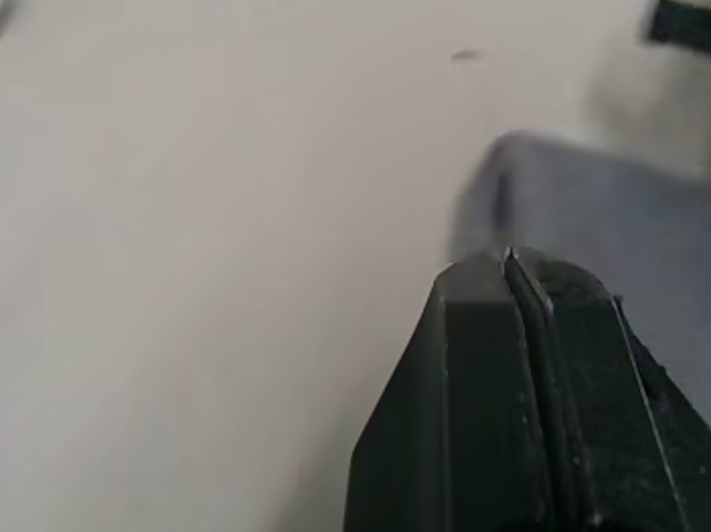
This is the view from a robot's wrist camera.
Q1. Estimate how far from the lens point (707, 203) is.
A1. ~182 millimetres

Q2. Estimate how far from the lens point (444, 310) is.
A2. ~76 millimetres

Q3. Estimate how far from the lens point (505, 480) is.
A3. ~60 millimetres

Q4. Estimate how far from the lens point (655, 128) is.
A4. ~213 millimetres

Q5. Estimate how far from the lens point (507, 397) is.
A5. ~67 millimetres

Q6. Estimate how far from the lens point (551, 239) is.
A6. ~174 millimetres

